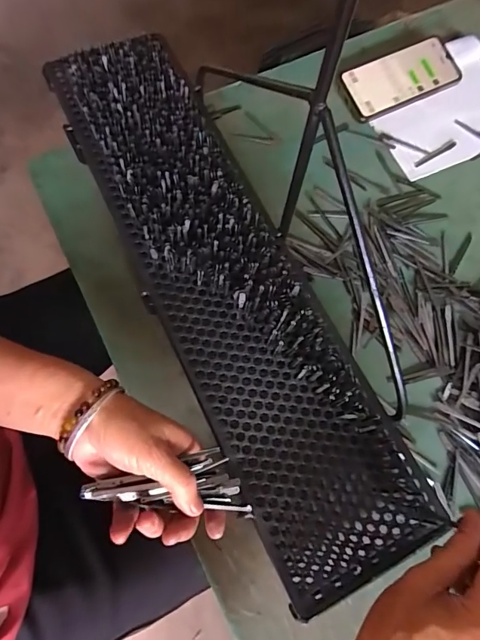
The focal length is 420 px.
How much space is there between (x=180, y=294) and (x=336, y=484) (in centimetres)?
21.7

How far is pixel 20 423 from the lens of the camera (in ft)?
1.02

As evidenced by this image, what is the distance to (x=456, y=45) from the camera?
1.933 feet

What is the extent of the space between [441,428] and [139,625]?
0.37 metres

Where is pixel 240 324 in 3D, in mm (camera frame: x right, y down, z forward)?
(0, 5, 392)

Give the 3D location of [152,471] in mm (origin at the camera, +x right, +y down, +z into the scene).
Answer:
(-61, 106, 294)

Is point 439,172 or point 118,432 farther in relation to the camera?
point 439,172

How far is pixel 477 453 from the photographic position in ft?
1.37

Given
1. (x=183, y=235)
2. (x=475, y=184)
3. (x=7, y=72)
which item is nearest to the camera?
(x=183, y=235)

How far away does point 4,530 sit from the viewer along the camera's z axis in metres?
0.36

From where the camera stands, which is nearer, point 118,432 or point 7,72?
point 118,432

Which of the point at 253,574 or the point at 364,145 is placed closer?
the point at 253,574

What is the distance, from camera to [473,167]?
544mm

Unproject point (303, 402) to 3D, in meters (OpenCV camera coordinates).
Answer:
(0.056, 0.074, 0.375)

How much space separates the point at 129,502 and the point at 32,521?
154 millimetres

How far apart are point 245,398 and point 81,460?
0.14 meters

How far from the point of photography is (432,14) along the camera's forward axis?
2.045 feet

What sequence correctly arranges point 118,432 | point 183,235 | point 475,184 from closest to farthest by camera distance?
1. point 118,432
2. point 183,235
3. point 475,184

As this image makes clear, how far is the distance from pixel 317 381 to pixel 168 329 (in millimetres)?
144

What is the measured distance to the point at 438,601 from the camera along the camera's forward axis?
0.824 ft

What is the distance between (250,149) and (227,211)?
185mm

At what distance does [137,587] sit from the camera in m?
0.42

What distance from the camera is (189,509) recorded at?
0.979ft
